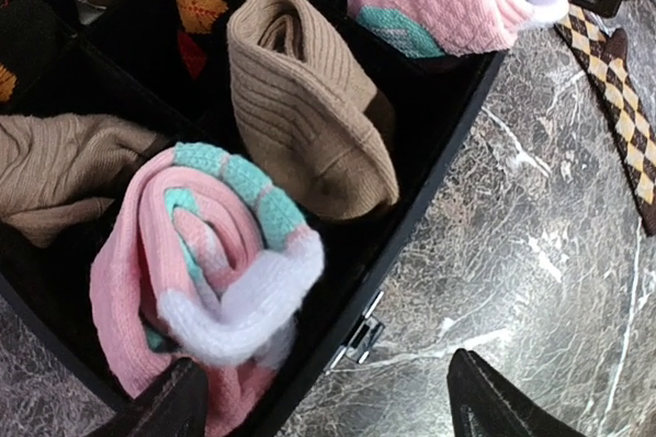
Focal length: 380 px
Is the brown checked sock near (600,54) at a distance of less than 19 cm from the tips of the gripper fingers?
no

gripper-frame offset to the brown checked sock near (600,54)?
26.1 cm right, 8.2 cm up, 23.6 cm forward

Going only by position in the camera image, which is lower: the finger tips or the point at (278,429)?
the point at (278,429)

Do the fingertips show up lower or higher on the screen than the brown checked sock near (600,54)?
lower

